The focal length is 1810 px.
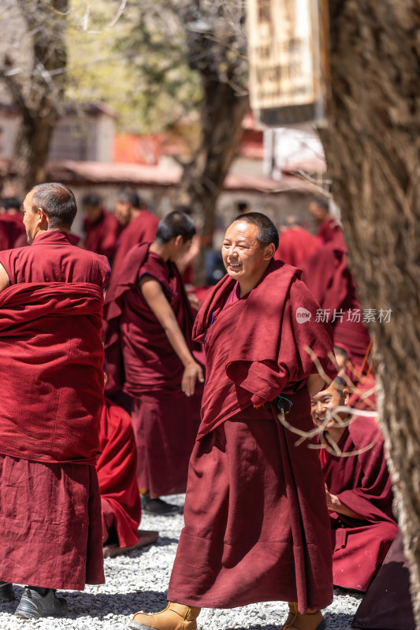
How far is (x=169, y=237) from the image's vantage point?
11.3 m

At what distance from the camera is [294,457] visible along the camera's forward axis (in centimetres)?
713

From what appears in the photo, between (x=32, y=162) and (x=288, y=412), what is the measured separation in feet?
56.6

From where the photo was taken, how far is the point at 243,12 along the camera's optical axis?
14.1 metres

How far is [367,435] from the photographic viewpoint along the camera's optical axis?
28.3ft

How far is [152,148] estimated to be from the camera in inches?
2411

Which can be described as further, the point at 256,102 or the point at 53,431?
the point at 53,431

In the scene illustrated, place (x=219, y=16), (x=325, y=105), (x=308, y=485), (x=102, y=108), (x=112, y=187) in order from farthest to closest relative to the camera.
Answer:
(x=102, y=108)
(x=112, y=187)
(x=219, y=16)
(x=308, y=485)
(x=325, y=105)

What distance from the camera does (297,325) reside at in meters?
7.09

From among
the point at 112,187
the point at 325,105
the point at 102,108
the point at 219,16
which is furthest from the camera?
the point at 102,108

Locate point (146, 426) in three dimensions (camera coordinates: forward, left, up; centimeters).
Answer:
(1169, 41, -72)

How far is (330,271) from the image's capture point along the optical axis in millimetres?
14547

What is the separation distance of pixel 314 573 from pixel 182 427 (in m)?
4.92

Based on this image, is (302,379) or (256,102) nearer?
(256,102)

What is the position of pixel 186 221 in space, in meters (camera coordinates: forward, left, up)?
(11.31, 0.15, 0.58)

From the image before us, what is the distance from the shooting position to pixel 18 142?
23953 millimetres

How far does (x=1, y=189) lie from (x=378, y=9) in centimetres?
2543

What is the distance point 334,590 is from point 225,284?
182 cm

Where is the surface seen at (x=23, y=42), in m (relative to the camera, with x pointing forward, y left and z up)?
(20.33, 2.10, 3.07)

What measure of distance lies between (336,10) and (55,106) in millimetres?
17969

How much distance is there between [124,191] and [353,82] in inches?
553

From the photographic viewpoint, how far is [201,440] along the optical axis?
7395 millimetres

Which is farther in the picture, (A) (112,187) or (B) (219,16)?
(A) (112,187)
